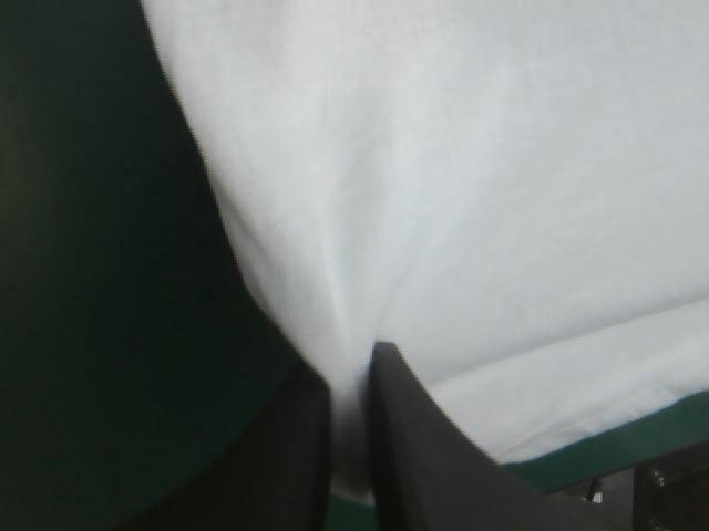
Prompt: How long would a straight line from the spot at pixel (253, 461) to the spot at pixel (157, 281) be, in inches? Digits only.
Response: 3.4

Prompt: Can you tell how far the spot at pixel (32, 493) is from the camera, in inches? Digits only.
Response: 6.4

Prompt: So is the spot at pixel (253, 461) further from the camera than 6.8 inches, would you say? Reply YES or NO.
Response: NO

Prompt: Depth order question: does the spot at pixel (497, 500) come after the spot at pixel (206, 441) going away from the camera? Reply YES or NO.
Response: NO

